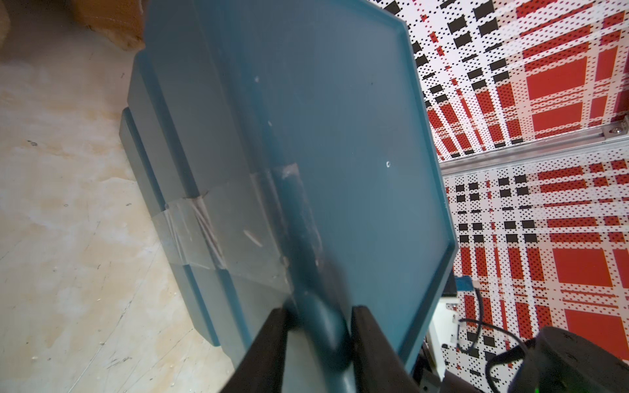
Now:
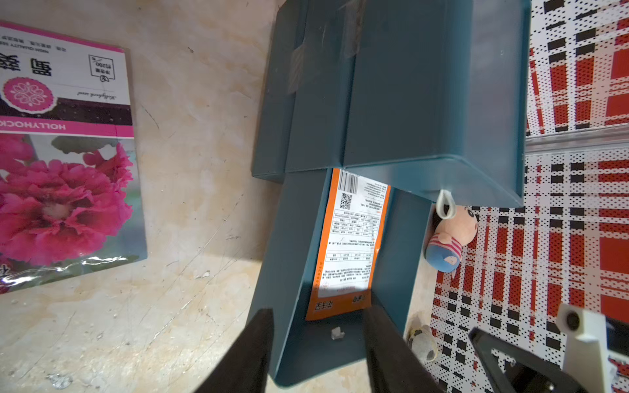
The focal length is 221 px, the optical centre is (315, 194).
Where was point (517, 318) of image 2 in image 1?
[493, 345]
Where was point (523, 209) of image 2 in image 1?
[480, 226]
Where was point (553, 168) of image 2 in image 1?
[500, 182]
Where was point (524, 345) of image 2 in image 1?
[503, 374]
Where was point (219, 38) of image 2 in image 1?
[80, 121]
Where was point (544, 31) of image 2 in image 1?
[461, 63]
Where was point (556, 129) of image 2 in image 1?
[495, 145]
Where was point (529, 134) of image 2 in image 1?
[472, 152]
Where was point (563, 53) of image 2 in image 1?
[483, 81]
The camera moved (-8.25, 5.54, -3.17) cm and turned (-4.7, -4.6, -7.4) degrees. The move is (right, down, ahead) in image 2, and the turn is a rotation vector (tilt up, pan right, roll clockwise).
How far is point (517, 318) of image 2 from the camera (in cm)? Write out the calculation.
Match in image 1: (493, 345)
Lens distortion: small, but non-square pixels can throw off triangulation
Depth ≈ 53.9 cm
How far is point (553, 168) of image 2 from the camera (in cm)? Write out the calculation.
Match in image 1: (500, 182)
Lens distortion: small
Corrected for the turn = (500, 182) rotated by (4.7, 4.6, 7.4) degrees = (534, 189)
Shift in y = 189 - 168 = 21 px
Pixels from centre = 189 - 194 = -5 px
Depth = (focal length · move down - pixels from centre · move ahead) / shift = (221 · 5.54 - (-5) · (-3.17)) / 21 = (1224.34 - 15.85) / 21 = 1208.49 / 21 = 57.5 cm
